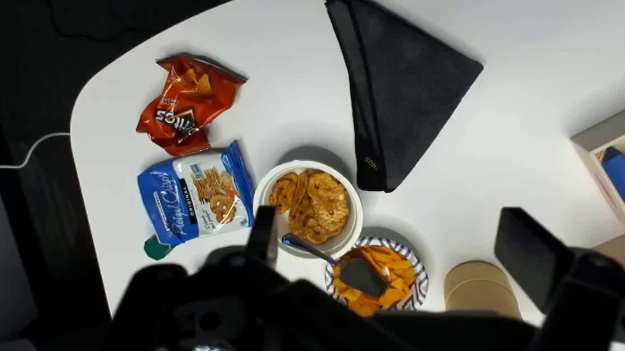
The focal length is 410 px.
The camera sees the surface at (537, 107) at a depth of 515 millimeters.
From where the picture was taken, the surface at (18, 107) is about 1618 millimeters away.
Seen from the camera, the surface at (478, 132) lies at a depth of 540 millimeters.
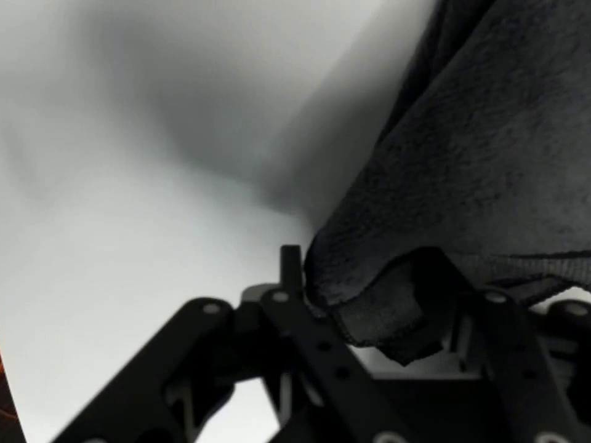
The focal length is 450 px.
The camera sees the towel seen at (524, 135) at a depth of 154 millimeters.
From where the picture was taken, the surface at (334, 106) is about 189 millimeters away.
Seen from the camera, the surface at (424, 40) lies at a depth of 175 millimeters.
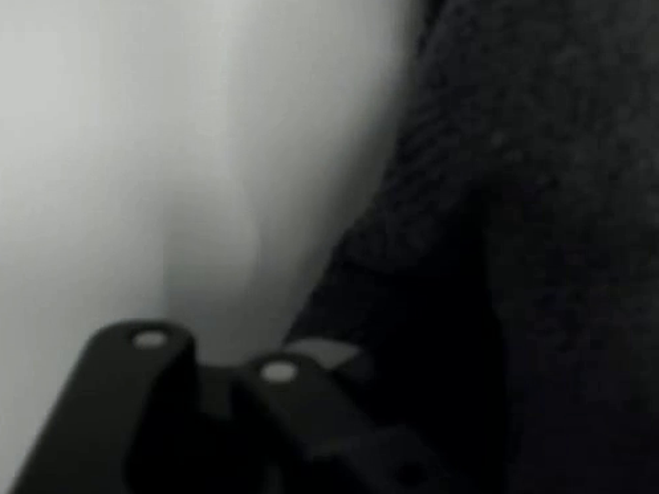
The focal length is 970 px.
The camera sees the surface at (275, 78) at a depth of 177 millimeters.
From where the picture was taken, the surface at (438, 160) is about 143 millimeters away.
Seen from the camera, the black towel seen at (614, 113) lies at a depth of 132 millimeters.
